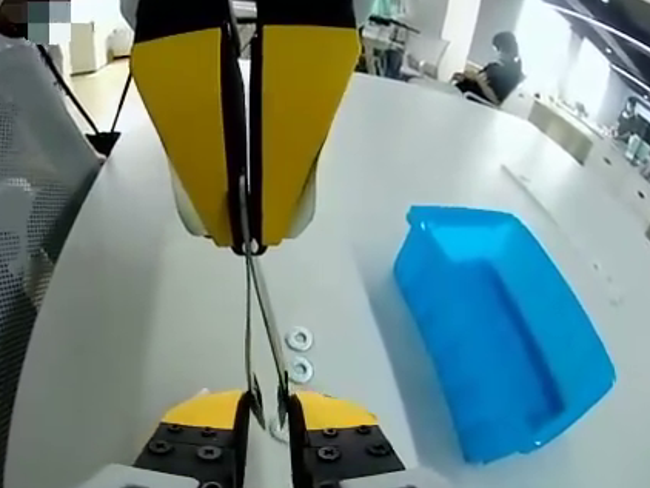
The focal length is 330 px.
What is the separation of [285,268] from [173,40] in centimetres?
17.9

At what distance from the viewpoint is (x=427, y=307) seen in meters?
0.20

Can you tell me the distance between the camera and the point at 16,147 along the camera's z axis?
158 millimetres

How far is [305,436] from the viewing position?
3.00 inches

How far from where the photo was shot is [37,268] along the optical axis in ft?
0.57

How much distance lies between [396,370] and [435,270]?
2.50 inches

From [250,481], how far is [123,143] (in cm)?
34.9

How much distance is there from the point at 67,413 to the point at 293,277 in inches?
6.43

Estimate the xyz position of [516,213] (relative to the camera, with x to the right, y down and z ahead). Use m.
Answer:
(0.253, -0.040, 0.373)

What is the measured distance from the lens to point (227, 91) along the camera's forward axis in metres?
0.06

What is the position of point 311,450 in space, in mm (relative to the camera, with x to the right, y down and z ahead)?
(-1, 52, 70)

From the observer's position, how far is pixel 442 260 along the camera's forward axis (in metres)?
0.18

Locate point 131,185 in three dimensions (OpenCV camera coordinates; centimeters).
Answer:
(-17.1, -5.4, 25.2)

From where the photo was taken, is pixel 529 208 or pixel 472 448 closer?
pixel 472 448

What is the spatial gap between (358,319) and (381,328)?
1.6 cm

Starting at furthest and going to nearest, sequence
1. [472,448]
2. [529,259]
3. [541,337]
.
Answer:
[529,259]
[541,337]
[472,448]

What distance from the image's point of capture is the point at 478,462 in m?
0.14

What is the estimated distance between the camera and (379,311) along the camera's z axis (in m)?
0.21

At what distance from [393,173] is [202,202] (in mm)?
329

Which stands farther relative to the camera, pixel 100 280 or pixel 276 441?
pixel 100 280

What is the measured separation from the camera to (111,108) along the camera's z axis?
2.07 meters

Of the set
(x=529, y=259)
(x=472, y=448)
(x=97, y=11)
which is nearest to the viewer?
(x=472, y=448)

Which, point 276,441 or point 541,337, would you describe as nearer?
point 276,441
